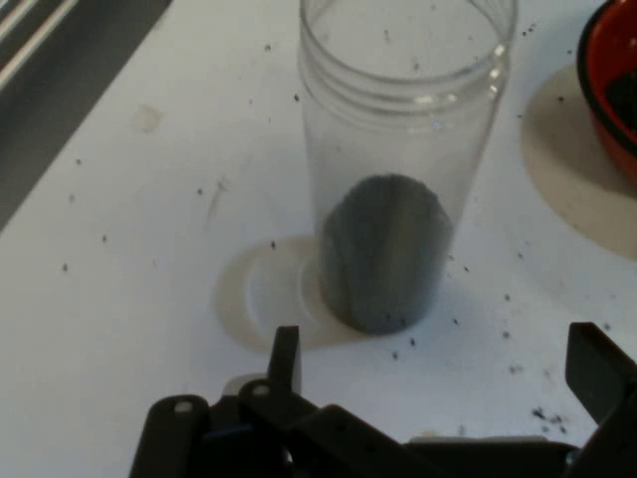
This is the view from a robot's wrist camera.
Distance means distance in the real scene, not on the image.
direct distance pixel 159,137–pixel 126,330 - 13.0 centimetres.
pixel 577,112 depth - 37.5 centimetres.
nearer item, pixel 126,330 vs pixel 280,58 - Pixel 126,330.
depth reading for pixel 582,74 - 31.6 centimetres.
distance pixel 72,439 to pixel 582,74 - 31.6 centimetres.
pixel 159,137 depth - 38.5 centimetres.
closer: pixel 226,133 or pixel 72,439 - Pixel 72,439.
